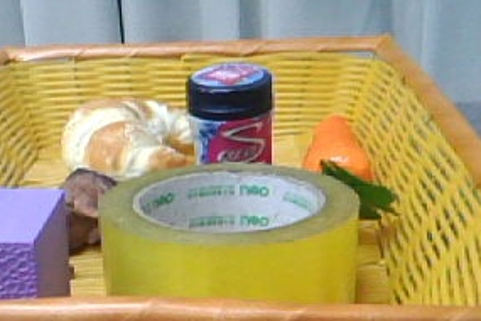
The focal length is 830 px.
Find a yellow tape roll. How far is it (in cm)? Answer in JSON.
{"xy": [248, 240], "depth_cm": 30.7}
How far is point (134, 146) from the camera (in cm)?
48.6
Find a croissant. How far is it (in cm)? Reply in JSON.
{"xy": [120, 139], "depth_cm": 48.7}
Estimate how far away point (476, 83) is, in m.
0.74
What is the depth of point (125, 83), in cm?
59.2
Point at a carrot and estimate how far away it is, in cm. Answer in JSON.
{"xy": [335, 141], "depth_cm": 47.0}
